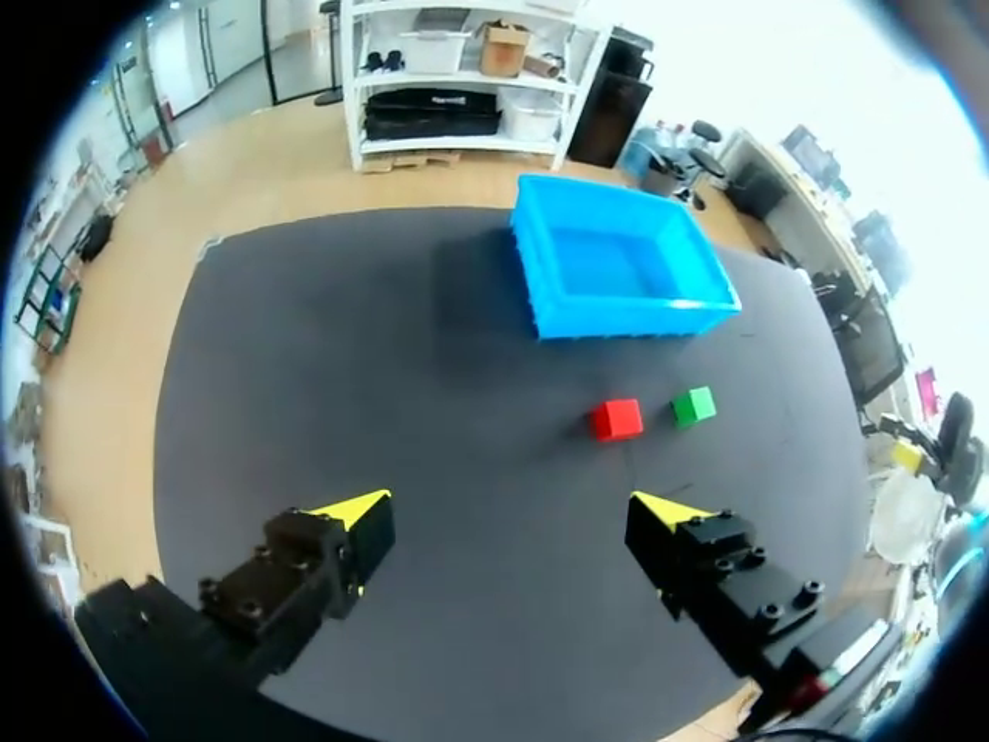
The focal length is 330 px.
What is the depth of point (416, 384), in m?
0.264
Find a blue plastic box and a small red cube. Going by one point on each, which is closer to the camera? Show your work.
Blue plastic box: pixel (620, 262), depth ≈ 35.7 cm
Small red cube: pixel (615, 421), depth ≈ 25.7 cm
Depths: 25.7 < 35.7
Closer to the camera: small red cube
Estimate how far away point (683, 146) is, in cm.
153.8
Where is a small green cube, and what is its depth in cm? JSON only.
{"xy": [696, 405], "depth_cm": 27.4}
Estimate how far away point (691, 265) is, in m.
0.340
